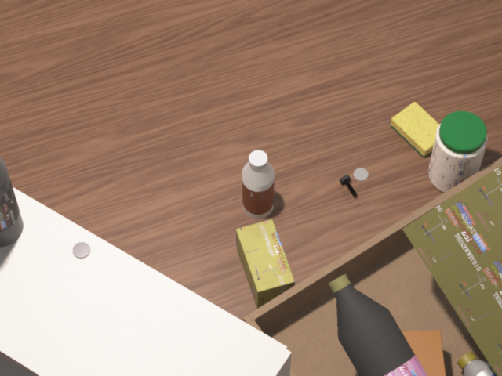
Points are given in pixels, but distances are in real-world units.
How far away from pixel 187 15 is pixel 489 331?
2.817 feet

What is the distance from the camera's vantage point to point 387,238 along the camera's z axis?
7.307ft

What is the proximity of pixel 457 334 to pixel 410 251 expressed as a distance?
166 millimetres

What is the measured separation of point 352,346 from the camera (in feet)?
6.654

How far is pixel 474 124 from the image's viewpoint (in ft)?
7.367

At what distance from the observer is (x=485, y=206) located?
204.8 cm

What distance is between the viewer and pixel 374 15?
253.8cm

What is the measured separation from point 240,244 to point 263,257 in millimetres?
47

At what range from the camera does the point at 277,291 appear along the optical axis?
7.211ft

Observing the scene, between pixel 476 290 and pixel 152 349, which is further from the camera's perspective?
pixel 476 290

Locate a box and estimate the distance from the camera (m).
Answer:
(263, 262), 2.203 m

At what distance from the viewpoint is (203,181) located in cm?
236.0

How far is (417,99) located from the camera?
244.4 cm

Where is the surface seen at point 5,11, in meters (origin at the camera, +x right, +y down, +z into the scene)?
(-0.454, -0.328, 2.545)

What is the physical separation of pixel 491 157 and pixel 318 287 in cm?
41.4

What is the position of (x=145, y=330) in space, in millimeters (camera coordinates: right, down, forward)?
(-132, 179, 1723)

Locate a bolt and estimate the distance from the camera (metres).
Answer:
[346,182], 2.344 metres

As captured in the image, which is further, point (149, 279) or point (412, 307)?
point (412, 307)

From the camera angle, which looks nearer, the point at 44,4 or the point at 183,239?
the point at 183,239
